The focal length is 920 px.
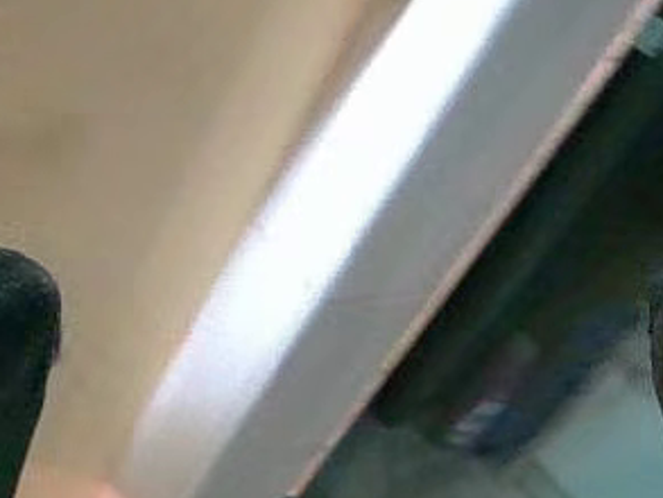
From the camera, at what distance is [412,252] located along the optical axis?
67.5 cm

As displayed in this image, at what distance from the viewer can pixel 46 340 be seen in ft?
0.325

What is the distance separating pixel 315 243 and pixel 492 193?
5.69 inches

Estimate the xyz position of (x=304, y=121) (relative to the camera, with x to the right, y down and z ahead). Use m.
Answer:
(-0.019, -0.085, 0.610)

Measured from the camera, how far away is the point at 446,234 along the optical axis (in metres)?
0.686

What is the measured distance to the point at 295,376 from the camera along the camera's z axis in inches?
27.85

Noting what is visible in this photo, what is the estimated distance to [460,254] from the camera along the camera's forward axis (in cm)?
72.6

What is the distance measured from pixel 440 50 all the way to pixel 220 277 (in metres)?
0.238

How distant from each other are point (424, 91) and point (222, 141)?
0.129 meters

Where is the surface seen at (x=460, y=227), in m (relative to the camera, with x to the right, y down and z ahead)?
(0.095, -0.016, 0.690)

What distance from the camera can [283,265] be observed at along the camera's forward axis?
64.3 centimetres

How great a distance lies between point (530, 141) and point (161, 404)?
349mm

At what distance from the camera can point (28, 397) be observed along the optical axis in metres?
0.095

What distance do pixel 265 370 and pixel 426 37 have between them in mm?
267

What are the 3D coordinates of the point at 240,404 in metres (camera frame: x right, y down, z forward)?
(-0.069, 0.116, 0.692)

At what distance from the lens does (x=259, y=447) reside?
758 mm

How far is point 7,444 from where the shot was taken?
8.8 centimetres
